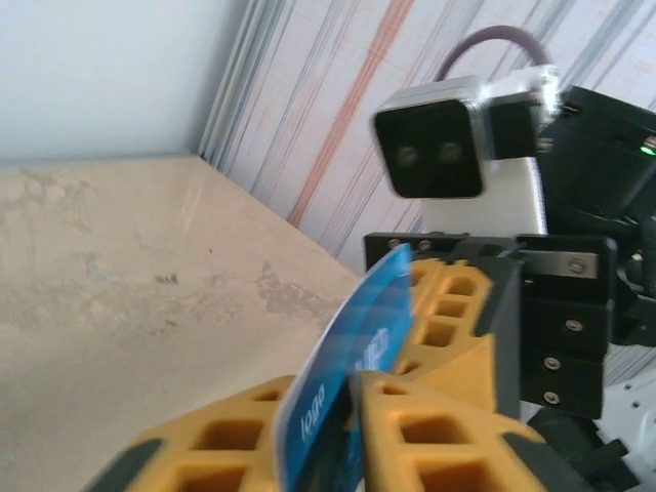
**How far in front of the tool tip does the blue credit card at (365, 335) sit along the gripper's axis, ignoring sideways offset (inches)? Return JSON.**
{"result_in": 0.5}

